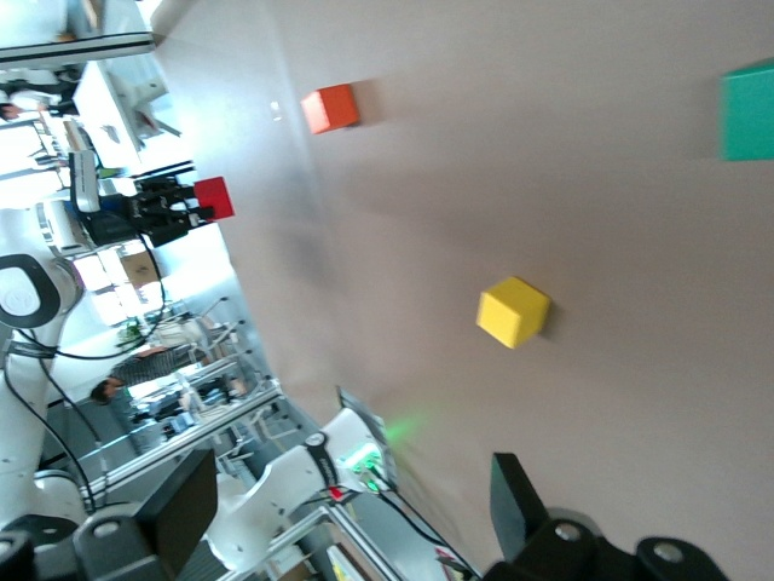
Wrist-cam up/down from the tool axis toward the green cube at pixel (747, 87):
up
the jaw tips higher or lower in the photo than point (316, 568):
higher
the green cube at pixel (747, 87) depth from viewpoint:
9.7 inches
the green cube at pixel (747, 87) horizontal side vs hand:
right
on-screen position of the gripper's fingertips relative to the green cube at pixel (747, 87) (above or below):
below
